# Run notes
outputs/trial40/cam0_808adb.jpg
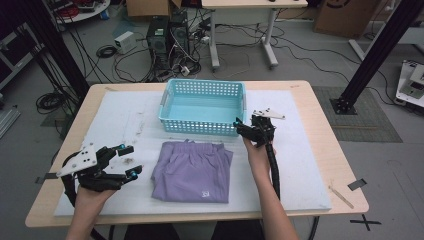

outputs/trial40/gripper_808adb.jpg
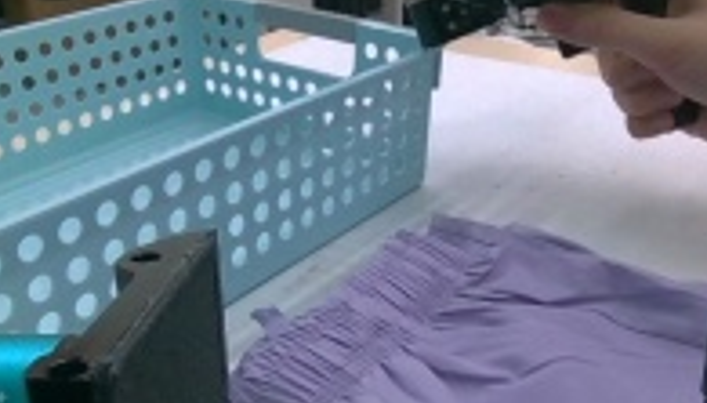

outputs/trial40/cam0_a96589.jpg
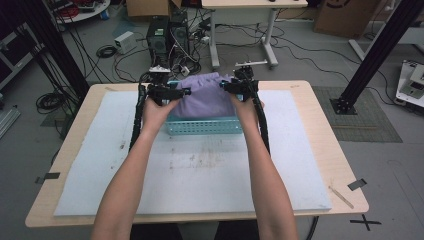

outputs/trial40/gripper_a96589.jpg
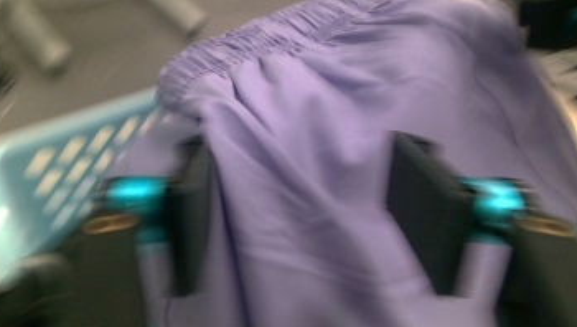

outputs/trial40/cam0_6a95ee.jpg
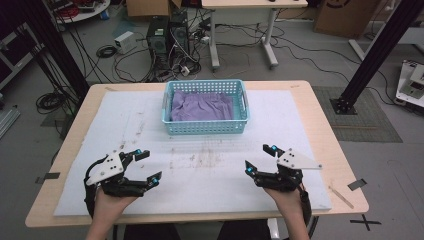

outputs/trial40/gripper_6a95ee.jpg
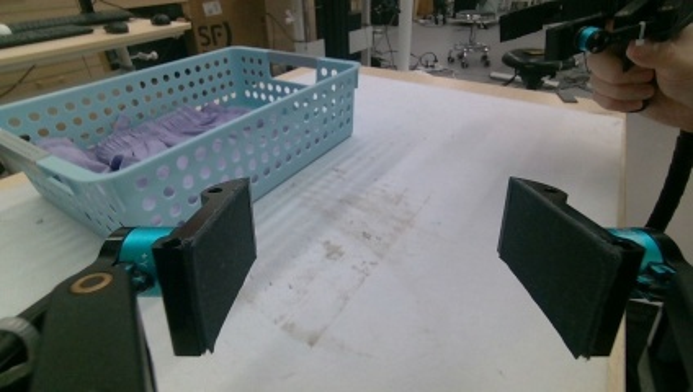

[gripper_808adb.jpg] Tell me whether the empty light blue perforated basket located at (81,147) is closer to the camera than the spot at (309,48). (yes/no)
yes
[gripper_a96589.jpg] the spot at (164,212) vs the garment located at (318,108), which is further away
The garment located at (318,108) lies farther out.
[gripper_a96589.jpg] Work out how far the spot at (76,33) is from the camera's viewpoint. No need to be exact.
Roughly 52 in.
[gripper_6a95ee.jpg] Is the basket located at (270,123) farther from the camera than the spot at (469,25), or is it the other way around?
Farther: the spot at (469,25)
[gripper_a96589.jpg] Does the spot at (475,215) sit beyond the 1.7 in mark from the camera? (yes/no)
yes
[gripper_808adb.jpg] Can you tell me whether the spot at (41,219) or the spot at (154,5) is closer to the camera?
That would be the spot at (41,219).
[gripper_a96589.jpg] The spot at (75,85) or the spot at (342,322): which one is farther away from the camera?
The spot at (75,85) is the farther one.
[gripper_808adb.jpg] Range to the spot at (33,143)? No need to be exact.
About 19 in.
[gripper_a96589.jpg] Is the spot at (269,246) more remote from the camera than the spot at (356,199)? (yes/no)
no
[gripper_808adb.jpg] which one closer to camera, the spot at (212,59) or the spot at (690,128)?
The spot at (690,128) is closest.
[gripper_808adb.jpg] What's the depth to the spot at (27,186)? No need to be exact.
18 in from the camera.
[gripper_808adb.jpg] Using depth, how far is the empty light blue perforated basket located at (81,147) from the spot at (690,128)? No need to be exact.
Close to 14 in.
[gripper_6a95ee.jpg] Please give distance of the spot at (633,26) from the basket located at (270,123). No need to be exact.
~11 in
